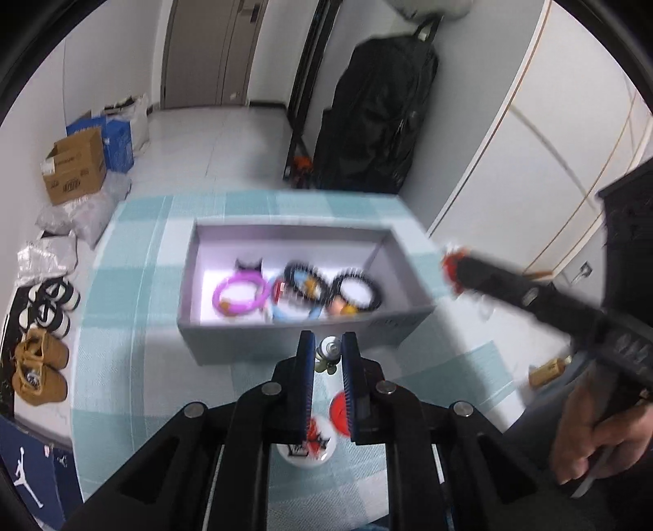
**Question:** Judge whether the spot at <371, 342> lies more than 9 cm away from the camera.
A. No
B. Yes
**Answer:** B. Yes

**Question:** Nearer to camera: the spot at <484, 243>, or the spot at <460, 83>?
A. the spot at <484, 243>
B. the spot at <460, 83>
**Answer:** B. the spot at <460, 83>

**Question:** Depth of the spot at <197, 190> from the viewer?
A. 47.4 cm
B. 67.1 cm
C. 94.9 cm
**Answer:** C. 94.9 cm

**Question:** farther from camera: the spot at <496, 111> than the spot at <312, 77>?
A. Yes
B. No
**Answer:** B. No

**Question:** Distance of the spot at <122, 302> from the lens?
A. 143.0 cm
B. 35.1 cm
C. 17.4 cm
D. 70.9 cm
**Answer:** C. 17.4 cm

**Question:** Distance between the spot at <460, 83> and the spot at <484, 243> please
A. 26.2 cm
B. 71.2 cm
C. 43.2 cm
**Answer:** C. 43.2 cm

